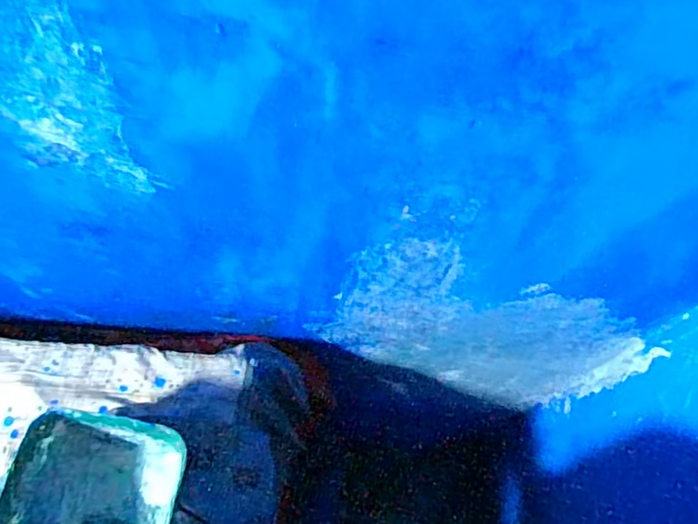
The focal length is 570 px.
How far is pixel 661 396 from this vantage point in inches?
26.92

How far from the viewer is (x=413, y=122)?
1.330 ft

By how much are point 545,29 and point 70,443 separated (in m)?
0.53

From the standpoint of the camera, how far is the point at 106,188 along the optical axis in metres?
0.50

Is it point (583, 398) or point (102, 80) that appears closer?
point (102, 80)

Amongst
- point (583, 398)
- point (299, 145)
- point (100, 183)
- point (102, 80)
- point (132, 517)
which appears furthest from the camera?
point (583, 398)

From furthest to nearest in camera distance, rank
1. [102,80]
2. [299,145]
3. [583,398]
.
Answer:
[583,398], [299,145], [102,80]

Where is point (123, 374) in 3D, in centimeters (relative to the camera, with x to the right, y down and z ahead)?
(-26.2, 13.1, 65.5)

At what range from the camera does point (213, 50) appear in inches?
14.06

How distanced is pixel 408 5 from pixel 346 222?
0.755 ft

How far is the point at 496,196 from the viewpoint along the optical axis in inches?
18.92

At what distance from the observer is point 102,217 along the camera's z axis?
0.55 meters

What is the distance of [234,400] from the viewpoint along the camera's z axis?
2.109 ft

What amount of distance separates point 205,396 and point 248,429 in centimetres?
6.4

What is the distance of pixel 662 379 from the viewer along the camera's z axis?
26.96 inches

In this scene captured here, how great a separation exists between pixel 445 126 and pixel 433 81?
0.04 meters

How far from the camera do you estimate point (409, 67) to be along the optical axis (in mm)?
360

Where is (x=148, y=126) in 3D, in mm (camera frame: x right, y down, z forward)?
(-143, -96, 412)

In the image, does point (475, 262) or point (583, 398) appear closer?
point (475, 262)

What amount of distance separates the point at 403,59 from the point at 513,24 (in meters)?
0.07

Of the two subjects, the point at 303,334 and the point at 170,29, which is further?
the point at 303,334

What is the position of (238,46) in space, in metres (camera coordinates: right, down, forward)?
(-0.067, -0.129, 0.352)

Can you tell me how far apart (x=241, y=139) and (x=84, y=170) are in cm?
14.8
